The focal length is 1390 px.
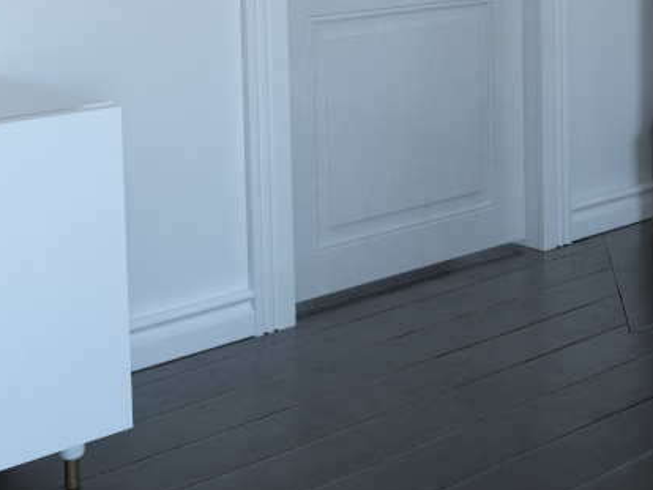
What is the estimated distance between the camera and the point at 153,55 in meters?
3.27

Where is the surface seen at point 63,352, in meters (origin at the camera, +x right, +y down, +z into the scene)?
(-0.47, 0.18, 2.64)

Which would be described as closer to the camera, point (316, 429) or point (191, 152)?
point (316, 429)

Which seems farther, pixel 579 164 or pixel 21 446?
pixel 579 164

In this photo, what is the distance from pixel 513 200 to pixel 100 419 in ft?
5.97

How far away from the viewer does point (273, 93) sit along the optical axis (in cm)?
346

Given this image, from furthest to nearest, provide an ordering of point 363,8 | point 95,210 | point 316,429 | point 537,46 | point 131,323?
1. point 537,46
2. point 363,8
3. point 131,323
4. point 316,429
5. point 95,210

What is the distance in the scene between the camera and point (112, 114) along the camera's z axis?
2.59 meters

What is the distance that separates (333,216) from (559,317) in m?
0.65

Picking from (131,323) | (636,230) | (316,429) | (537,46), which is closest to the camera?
(316,429)

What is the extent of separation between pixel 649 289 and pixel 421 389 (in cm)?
92

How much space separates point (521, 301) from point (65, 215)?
1543 mm

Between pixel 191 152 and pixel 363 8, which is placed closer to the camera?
pixel 191 152

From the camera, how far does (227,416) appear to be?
3.11 metres

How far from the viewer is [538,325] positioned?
11.7 feet

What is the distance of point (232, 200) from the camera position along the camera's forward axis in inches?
137

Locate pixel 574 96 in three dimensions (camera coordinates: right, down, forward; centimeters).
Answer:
(76, -44, 420)

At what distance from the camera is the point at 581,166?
4277mm

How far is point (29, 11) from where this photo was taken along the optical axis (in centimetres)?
305

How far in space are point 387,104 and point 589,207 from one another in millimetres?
860

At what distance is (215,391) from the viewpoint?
3.25 m

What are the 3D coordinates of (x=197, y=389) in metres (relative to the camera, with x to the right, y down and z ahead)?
(-0.28, 0.31, 3.26)

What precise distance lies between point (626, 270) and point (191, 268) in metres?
1.29
